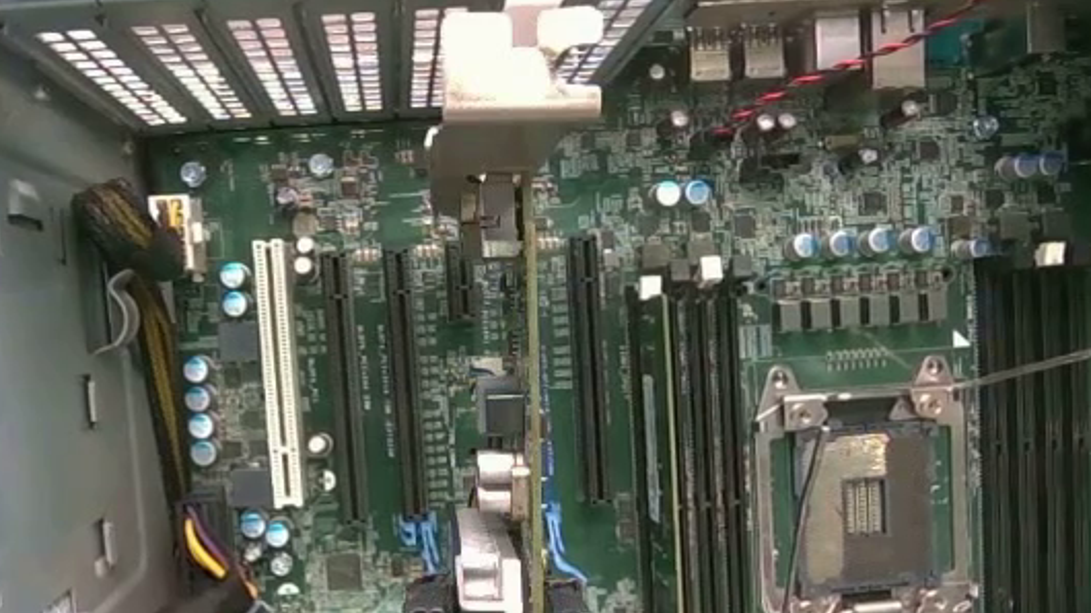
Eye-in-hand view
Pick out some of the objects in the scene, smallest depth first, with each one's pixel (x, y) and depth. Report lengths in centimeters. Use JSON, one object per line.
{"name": "black cable bundle", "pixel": [112, 214], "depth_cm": 19.8}
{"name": "metal CPU socket", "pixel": [871, 517], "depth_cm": 28.1}

